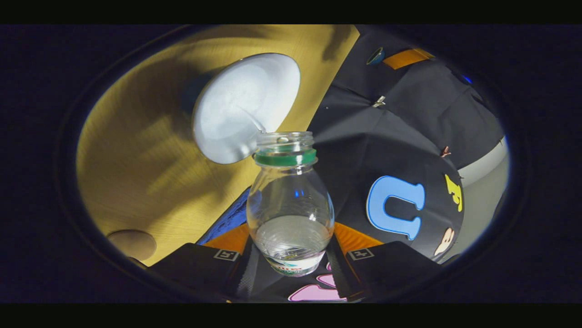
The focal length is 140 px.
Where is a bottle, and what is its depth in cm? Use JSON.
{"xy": [289, 206], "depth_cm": 8.4}
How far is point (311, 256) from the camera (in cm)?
9.1
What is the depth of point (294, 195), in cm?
8.5
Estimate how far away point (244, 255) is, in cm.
7.5
